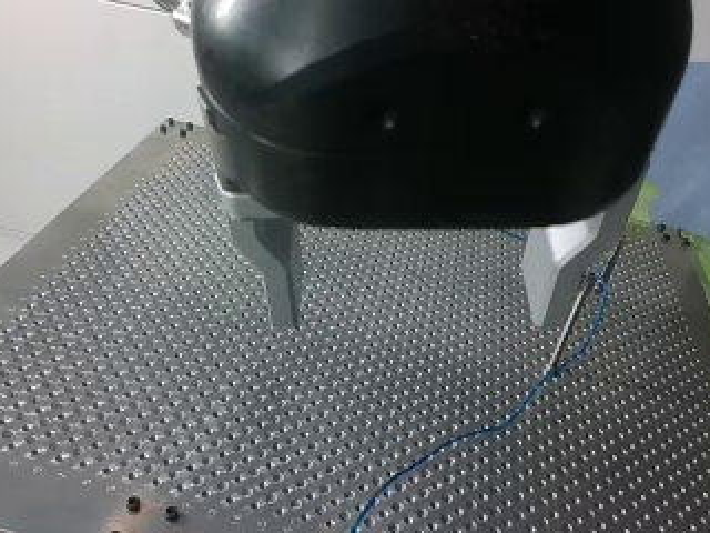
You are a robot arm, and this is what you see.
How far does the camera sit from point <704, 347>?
Estimated at 0.782 metres.

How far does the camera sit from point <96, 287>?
Estimated at 0.713 metres.

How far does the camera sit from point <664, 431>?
Estimated at 0.657 metres.

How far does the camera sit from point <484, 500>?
Estimated at 0.559 metres.

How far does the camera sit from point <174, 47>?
Estimated at 1.499 metres.

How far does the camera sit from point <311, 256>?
Estimated at 0.822 metres.

